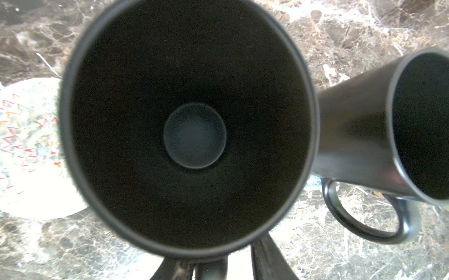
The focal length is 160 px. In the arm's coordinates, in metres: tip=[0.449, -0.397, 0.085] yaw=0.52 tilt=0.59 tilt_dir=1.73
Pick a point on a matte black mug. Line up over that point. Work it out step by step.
Matte black mug: pixel (384, 148)
Going straight down, the gripper lands at: (205, 199)
Error right in the picture: about 0.079 m
Error up in the picture: about 0.046 m
Picture right, in the arm's axes = (cos(yaw), sin(yaw)) = (cos(0.52), sin(0.52)) = (0.868, 0.497)
Picture up, in the arm's axes = (-sin(yaw), cos(yaw)) = (-0.497, 0.868)
Move = error right * picture right + error up * picture up = 0.079 * (0.868, 0.497) + 0.046 * (-0.497, 0.868) = (0.046, 0.079) m
Goal = tip + move = (0.449, -0.397) + (0.046, 0.079) = (0.495, -0.318) m
Distance to move = sqrt(0.046^2 + 0.079^2) = 0.091 m
Lined up before the move (within 0.02 m)? 0.091 >= 0.02, so no
